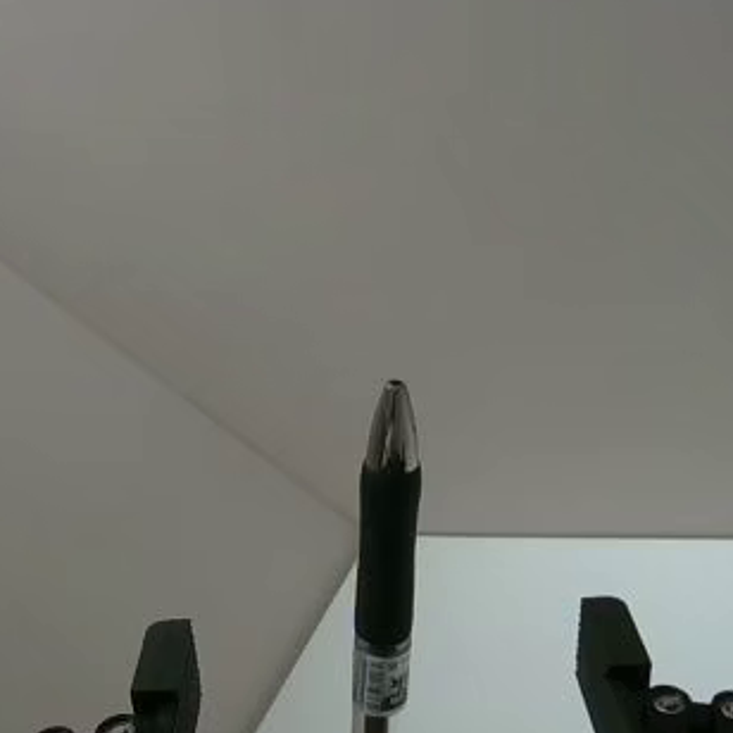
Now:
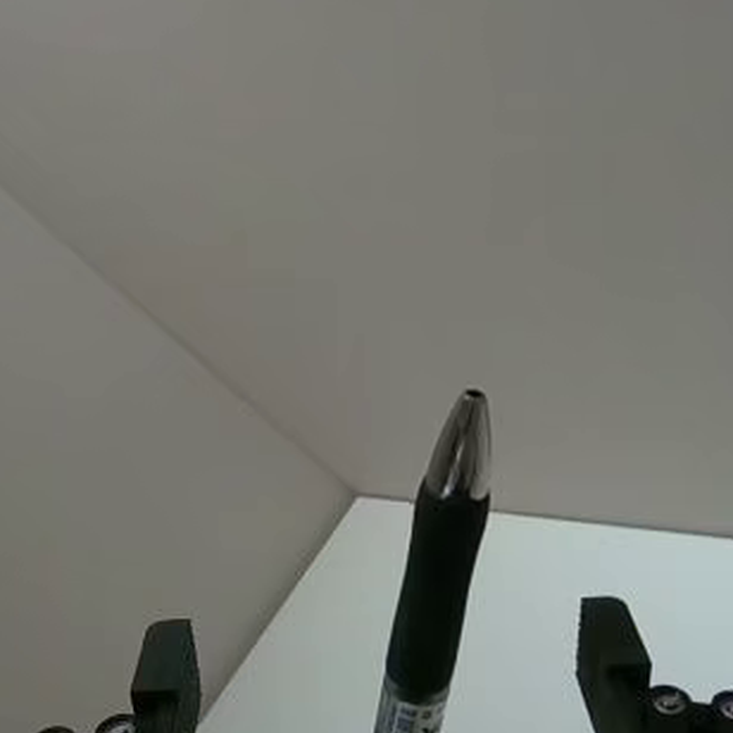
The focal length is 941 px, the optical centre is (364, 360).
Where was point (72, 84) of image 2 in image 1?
[68, 166]
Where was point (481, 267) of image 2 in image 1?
[454, 301]
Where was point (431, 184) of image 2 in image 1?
[400, 229]
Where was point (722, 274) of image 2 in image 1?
[664, 287]
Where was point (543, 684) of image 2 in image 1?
[553, 692]
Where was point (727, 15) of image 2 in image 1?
[627, 63]
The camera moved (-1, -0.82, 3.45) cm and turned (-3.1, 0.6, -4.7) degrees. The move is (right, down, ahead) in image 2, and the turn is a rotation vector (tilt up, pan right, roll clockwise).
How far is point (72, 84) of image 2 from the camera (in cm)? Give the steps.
In image 1: (68, 166)
Lens distortion: small
With the camera's turn undone = (68, 166) rotated by (3.1, -0.6, 4.7) degrees = (72, 87)
Parallax in y = 87 − 84 = 3 px, too small to triangulate
Depth by eye ≈ 49.4 cm
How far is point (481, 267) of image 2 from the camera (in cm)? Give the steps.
In image 1: (454, 301)
Lens distortion: small
With the camera's turn undone = (454, 301) rotated by (3.1, -0.6, 4.7) degrees = (451, 257)
Parallax in x = 451 − 481 = -30 px
Pixels from centre = 451 − 364 = 87 px
Depth = (focal length × move right − pixels from centre × move ahead) / parallax = (941 × (-1) − 87 × 3.45) / (-30) = (-941 − 300.15) / (-30) = -1241.15 / (-30) = 41.4 cm
